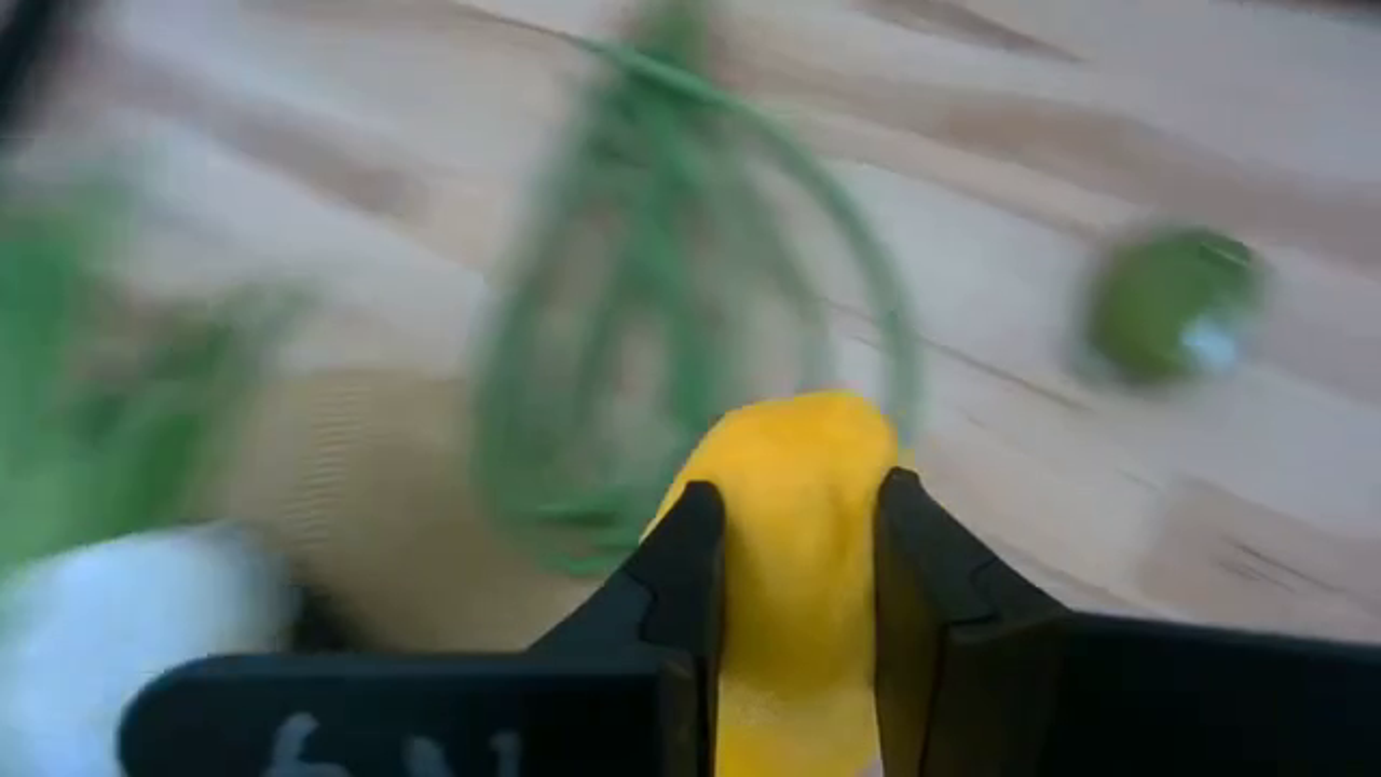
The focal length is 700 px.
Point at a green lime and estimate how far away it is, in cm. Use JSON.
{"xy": [1172, 303], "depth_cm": 21.3}
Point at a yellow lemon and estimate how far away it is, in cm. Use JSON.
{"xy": [799, 486], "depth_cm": 9.7}
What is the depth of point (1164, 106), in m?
0.252
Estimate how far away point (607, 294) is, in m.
0.312
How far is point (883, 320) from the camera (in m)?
0.273
